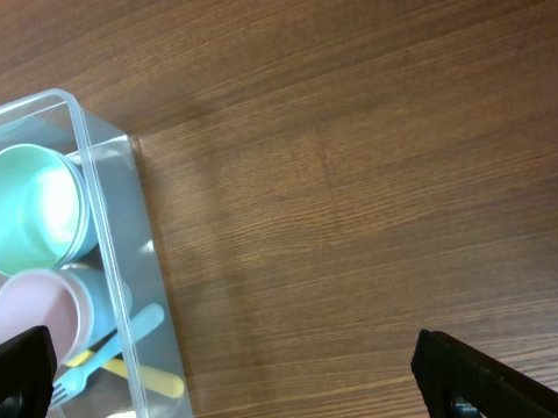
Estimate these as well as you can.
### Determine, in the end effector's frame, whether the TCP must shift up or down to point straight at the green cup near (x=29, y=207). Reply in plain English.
For pointing at the green cup near (x=29, y=207), the required vertical shift in the gripper frame is down.

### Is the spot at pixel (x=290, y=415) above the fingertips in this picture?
No.

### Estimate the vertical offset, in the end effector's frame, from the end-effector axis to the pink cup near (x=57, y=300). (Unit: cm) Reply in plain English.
The gripper's vertical error to the pink cup near (x=57, y=300), expressed in its own frame, is 9.8 centimeters down.

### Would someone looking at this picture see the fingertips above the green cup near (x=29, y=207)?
No.

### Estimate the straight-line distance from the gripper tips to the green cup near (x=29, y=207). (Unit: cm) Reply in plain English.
The gap between the jaw tips and the green cup near (x=29, y=207) is about 36.0 centimeters.

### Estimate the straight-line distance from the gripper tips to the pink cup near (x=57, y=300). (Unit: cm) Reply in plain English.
The gap between the jaw tips and the pink cup near (x=57, y=300) is about 21.6 centimeters.

